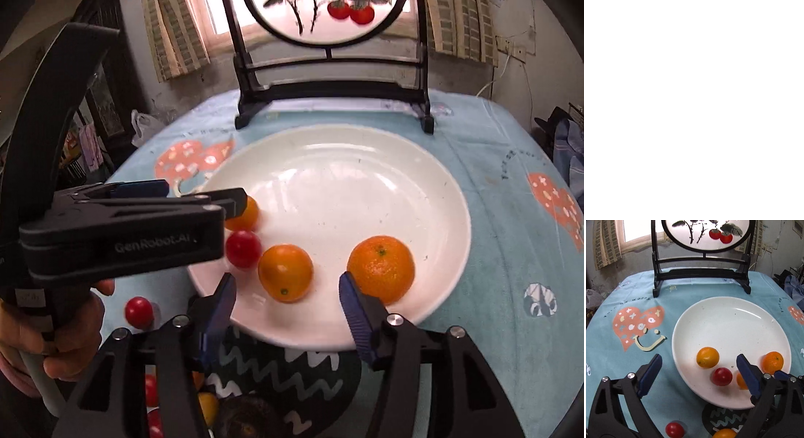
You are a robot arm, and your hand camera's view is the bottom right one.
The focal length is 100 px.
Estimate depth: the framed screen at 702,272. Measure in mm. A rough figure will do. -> 341 mm
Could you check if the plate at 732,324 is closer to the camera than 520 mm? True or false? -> True
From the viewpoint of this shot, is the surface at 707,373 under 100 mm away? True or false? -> False
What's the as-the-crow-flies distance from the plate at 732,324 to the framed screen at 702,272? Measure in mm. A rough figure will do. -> 231 mm
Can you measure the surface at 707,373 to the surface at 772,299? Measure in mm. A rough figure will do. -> 382 mm
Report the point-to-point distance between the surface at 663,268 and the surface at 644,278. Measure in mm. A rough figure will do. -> 544 mm
